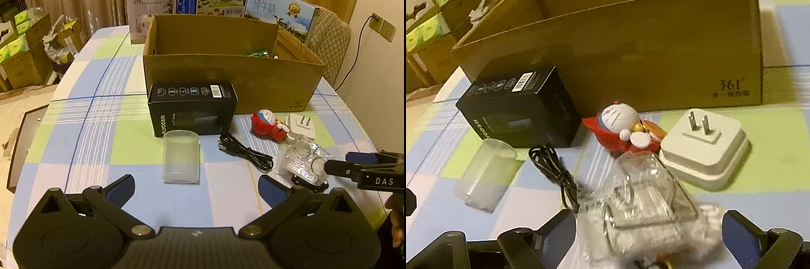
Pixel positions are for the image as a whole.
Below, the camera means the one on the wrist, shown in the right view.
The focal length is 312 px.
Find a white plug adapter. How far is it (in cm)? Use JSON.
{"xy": [706, 144], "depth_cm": 24.6}
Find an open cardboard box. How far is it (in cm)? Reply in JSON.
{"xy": [649, 53], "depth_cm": 27.3}
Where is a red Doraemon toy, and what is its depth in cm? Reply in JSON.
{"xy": [625, 129], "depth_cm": 26.2}
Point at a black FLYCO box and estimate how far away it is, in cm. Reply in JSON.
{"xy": [521, 111], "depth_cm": 29.5}
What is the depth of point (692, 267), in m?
0.207
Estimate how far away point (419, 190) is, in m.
0.340
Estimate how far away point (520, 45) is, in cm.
28.5
